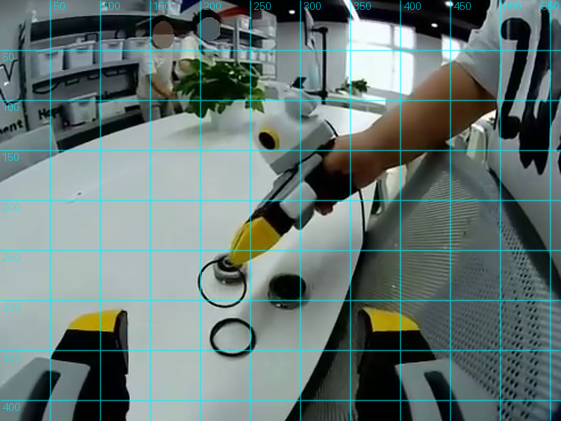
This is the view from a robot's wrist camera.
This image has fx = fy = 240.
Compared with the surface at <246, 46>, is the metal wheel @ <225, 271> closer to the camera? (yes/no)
Yes
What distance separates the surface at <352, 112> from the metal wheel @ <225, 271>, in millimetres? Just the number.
1664
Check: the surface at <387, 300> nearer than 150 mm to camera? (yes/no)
No
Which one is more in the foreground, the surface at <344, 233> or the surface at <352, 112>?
surface at <344, 233>
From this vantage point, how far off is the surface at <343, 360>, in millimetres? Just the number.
210
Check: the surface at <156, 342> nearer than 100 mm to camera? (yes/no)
No
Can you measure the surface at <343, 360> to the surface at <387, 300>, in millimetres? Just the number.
89
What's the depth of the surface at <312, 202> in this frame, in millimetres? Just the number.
228
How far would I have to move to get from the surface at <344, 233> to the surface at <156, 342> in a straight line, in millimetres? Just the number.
313
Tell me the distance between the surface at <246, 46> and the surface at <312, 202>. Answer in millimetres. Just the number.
4328
